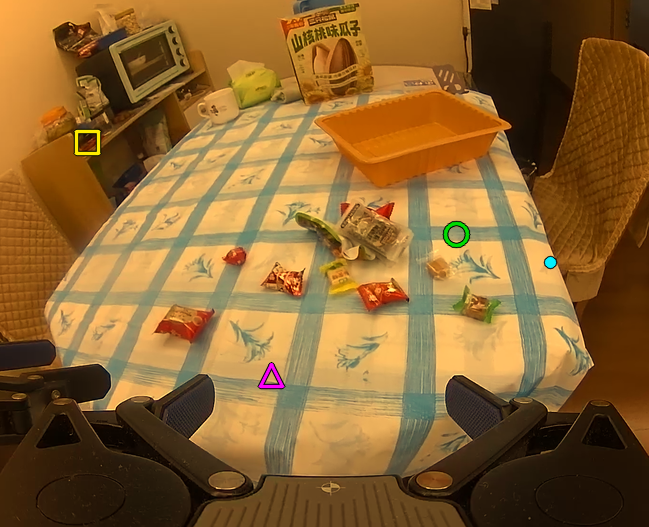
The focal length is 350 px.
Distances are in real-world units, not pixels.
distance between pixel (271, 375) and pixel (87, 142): 125.1 cm.
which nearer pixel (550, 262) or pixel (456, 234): Pixel (550, 262).
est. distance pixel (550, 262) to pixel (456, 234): 12.8 cm.
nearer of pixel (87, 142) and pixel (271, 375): Pixel (271, 375).
